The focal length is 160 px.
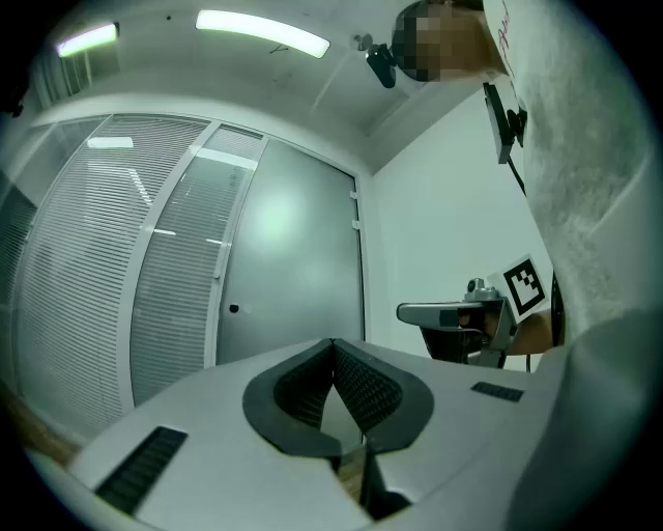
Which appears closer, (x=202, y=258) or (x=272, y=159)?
(x=202, y=258)

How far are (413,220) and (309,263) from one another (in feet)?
2.495

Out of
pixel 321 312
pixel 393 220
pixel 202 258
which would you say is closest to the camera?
pixel 202 258

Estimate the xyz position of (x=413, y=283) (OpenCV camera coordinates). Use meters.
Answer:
(0.506, 0.120, 0.894)

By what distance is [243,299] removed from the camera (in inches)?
23.36

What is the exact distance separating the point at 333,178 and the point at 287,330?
1.016m

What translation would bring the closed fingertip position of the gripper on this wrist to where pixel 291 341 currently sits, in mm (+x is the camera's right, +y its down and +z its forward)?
(-184, 289, 529)

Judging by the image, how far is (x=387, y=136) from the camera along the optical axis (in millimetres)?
1457

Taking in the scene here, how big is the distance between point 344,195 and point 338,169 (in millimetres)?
260

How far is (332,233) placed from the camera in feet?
2.969

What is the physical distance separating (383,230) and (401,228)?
0.500ft

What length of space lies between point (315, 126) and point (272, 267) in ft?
4.516

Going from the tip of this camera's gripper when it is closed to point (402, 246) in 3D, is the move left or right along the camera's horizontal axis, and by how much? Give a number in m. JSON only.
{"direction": "right", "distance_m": 0.475}

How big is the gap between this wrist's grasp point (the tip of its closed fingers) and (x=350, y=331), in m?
0.758

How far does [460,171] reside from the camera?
72.8 cm

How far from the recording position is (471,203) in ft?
2.201

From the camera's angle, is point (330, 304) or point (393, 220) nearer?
point (330, 304)

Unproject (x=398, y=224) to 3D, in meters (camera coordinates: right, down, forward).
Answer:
(0.486, -0.289, 1.070)

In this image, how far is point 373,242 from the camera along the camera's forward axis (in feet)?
3.470

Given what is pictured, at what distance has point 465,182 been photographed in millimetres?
701

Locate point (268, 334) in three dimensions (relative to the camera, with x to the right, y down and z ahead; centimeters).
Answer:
(-26.4, 29.6, 60.0)

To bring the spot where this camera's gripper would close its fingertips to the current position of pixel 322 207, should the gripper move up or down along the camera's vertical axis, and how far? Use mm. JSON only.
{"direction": "up", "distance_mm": 398}

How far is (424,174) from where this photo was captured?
3.122ft

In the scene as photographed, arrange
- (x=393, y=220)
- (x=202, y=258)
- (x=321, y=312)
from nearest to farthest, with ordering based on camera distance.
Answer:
(x=202, y=258), (x=321, y=312), (x=393, y=220)

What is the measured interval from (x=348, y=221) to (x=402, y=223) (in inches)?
15.65

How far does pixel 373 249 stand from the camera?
3.404 feet
